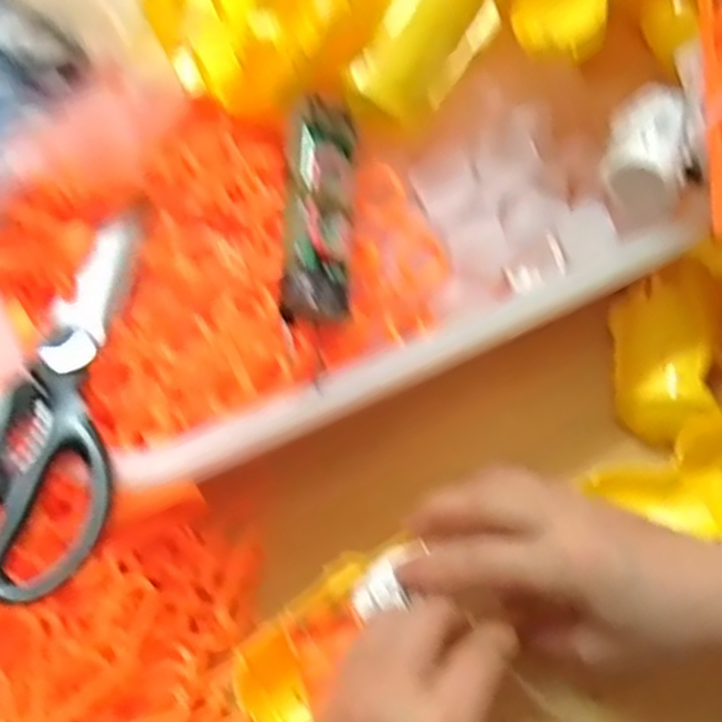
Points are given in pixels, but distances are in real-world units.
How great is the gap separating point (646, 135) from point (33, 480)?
31.9cm

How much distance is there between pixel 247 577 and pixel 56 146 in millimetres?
218

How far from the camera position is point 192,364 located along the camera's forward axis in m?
0.42

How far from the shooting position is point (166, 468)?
1.336ft

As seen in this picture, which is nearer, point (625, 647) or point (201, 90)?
point (625, 647)

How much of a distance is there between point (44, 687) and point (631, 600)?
0.819ft

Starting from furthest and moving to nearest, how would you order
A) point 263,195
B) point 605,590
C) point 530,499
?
point 263,195
point 530,499
point 605,590

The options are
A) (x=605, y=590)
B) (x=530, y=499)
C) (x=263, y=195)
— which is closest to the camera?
(x=605, y=590)

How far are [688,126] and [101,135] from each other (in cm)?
27.8

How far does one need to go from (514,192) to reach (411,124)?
0.06 meters

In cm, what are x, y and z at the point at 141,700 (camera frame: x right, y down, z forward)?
(-9.7, 15.2, 38.5)

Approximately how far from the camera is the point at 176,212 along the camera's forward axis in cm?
43.7

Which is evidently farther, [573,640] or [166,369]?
[166,369]

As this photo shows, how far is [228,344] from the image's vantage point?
402 mm

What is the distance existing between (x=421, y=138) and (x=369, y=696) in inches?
10.55

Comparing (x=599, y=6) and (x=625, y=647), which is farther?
(x=599, y=6)

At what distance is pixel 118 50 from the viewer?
42.8 centimetres

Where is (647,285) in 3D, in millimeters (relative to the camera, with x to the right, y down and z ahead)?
(166, -42, 495)

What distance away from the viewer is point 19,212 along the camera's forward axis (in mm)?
432

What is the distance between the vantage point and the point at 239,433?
0.40 meters

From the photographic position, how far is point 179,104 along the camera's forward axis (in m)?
0.44

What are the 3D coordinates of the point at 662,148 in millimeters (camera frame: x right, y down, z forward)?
(147, -101, 423)

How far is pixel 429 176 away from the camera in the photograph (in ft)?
1.48
